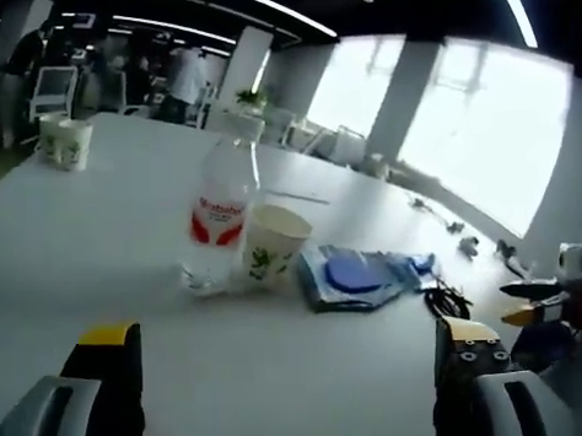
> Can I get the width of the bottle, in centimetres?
4.8
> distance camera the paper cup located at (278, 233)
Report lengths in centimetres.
25.3
